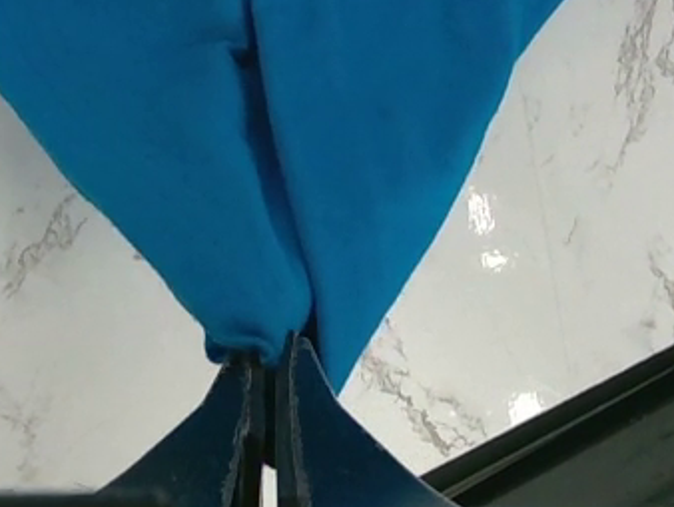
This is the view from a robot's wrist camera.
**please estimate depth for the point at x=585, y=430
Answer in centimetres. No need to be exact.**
39 centimetres

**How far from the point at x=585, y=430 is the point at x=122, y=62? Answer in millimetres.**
278 millimetres

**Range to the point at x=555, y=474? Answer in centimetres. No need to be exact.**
38 centimetres

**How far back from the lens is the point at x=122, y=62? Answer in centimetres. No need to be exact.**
24 centimetres

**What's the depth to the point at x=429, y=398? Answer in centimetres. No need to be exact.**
34 centimetres

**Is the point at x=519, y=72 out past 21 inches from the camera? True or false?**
false

